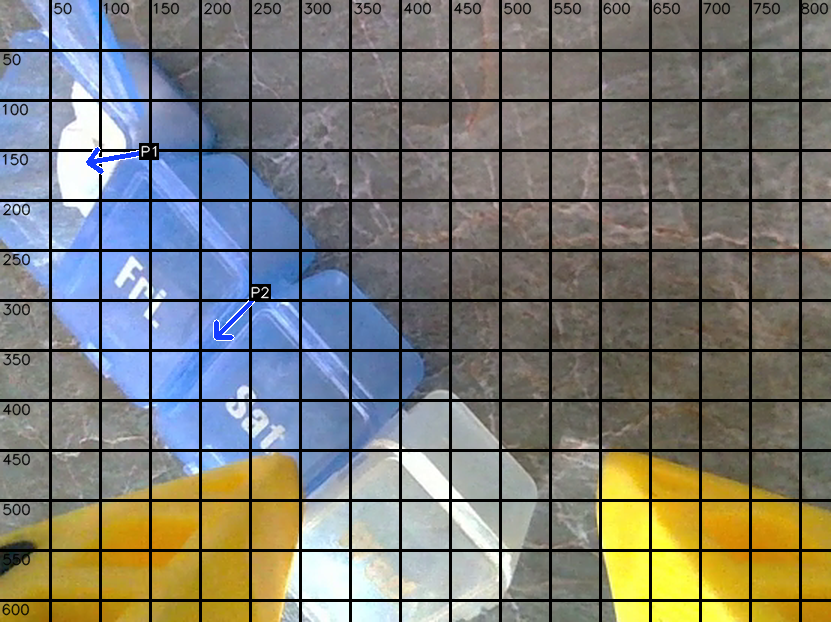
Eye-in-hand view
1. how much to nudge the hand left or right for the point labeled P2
Close to 0.036 metres to the left.
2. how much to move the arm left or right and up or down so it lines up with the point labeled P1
Shift 0.061 metres to the left and 0.044 metres up.
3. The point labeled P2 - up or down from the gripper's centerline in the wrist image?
Move up in the image.
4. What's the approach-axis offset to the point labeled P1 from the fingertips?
0.027 metres along the approach axis.
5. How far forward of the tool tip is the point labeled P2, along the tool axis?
Approx. 0.008 metres.
